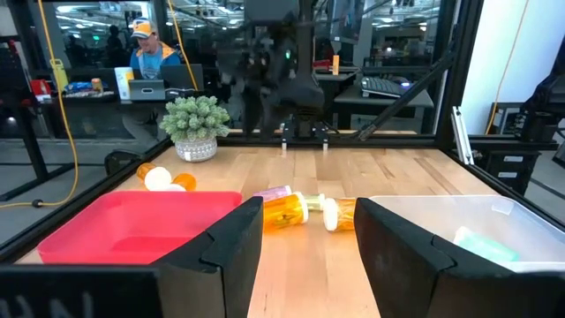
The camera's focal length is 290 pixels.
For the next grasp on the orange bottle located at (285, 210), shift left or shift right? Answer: left
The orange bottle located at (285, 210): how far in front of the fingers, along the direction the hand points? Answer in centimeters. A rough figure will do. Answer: 26 cm
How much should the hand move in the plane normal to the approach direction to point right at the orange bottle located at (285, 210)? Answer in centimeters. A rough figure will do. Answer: left by 1 cm, down by 15 cm
